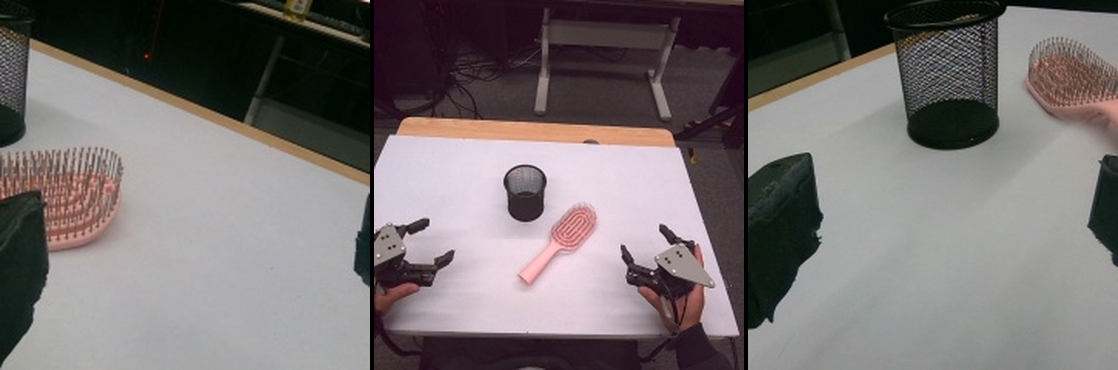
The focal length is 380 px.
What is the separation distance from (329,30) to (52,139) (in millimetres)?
1186

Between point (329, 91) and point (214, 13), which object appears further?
point (329, 91)

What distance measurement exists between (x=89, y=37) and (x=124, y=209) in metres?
1.534

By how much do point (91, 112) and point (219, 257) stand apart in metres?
0.222

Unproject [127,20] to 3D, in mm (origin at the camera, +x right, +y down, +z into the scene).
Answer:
(-264, -755, 1711)

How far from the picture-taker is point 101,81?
1.578 feet

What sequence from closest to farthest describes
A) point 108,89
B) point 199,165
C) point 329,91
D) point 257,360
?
point 257,360, point 199,165, point 108,89, point 329,91

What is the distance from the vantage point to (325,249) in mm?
292

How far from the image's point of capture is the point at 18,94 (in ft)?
0.931

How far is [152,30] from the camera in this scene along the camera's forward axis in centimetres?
202.1

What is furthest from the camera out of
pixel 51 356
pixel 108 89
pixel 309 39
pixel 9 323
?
pixel 309 39

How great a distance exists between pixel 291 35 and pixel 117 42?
0.862 meters

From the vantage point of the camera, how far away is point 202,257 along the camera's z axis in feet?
0.798

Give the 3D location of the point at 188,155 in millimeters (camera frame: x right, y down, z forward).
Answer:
(3, -28, 364)

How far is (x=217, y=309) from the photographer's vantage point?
211 millimetres

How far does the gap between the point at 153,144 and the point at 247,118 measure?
4.776 feet

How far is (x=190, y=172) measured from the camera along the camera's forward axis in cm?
33.6

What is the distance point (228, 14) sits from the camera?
3.542ft

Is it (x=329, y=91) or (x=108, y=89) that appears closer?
(x=108, y=89)

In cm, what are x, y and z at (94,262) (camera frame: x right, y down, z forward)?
(-5.2, 4.5, 21.4)

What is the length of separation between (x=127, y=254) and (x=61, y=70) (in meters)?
0.334

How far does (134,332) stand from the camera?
0.184 meters

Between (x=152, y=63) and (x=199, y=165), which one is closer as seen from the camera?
(x=199, y=165)
